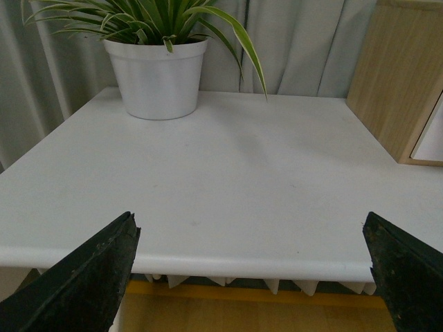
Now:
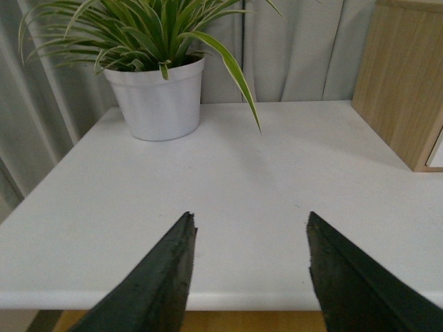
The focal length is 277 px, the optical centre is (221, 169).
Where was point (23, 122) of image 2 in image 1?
[12, 94]
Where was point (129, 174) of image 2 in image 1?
[125, 148]
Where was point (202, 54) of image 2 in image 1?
[205, 37]
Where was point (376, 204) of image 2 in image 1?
[368, 189]
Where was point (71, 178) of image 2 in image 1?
[64, 147]
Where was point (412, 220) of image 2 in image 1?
[400, 205]
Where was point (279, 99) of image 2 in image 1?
[276, 92]
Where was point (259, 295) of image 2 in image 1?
[255, 262]
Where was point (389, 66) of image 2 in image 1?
[384, 63]
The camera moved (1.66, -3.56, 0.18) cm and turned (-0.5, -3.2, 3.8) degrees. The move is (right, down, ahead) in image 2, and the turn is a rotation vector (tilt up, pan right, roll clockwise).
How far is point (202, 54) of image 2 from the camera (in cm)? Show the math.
Match in image 1: (205, 37)
Lens distortion: small
Corrected for the turn = (205, 37) rotated by (0.5, 3.2, -3.8) degrees = (212, 35)
Disparity in y = 35 − 54 = -19 px
Pixels from centre = 35 − 169 = -134 px
Depth = (focal length × move down − pixels from centre × move ahead) / disparity = (277 × (-3.56) − (-134) × 0.18) / (-19) = (-986.12 − (-24.12)) / (-19) = -962 / (-19) = 50.6 cm
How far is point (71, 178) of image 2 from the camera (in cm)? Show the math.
Match in image 1: (64, 147)
Lens distortion: small
Corrected for the turn = (64, 147) rotated by (0.5, 3.2, -3.8) degrees = (83, 155)
Disparity in y = 155 − 178 = -23 px
Pixels from centre = 155 − 169 = -14 px
Depth = (focal length × move down − pixels from centre × move ahead) / disparity = (277 × (-3.56) − (-14) × 0.18) / (-23) = (-986.12 − (-2.52)) / (-23) = -983.6 / (-23) = 42.8 cm
